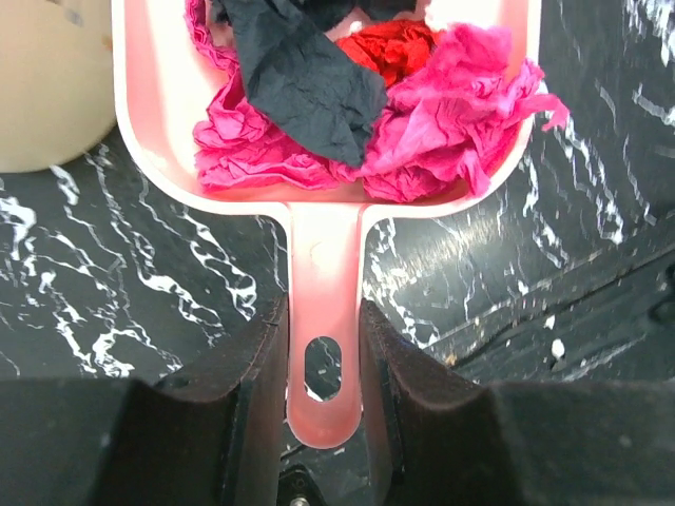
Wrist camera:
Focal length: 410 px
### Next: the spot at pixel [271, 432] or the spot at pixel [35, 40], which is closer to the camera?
the spot at pixel [271, 432]

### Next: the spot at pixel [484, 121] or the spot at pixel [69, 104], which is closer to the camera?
the spot at pixel [484, 121]

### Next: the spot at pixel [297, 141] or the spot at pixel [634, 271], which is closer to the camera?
the spot at pixel [297, 141]

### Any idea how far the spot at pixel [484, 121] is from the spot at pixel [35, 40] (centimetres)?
24.6 centimetres

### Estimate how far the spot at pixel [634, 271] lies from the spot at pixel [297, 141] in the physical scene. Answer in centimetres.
40.8 centimetres

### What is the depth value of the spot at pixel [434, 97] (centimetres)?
13.5 centimetres

